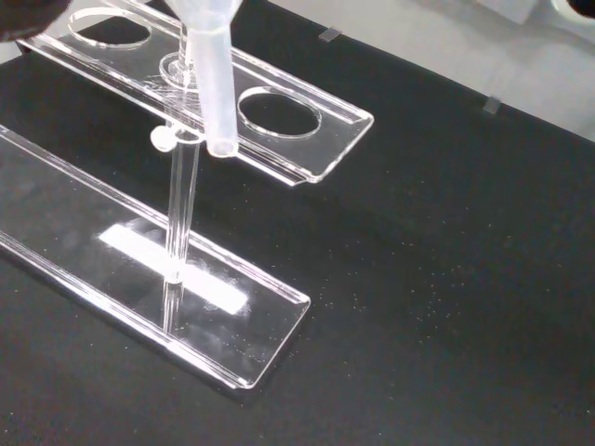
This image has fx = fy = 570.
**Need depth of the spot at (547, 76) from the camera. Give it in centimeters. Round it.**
103

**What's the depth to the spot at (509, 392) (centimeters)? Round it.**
44

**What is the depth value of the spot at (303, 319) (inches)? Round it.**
17

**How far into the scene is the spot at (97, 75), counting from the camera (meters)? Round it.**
0.30

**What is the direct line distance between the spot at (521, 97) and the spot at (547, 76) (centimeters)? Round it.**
6

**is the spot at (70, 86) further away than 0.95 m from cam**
No

